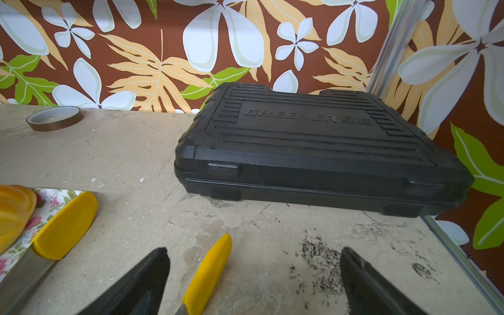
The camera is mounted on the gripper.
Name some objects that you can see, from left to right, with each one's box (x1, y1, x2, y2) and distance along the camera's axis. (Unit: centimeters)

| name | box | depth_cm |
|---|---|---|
| brown tape roll | [26, 106, 84, 131] | 38.8 |
| yellow plastic object | [33, 191, 98, 260] | 18.1 |
| black plastic tool case | [175, 83, 474, 217] | 22.7 |
| yellow plastic object | [182, 234, 232, 315] | 14.2 |

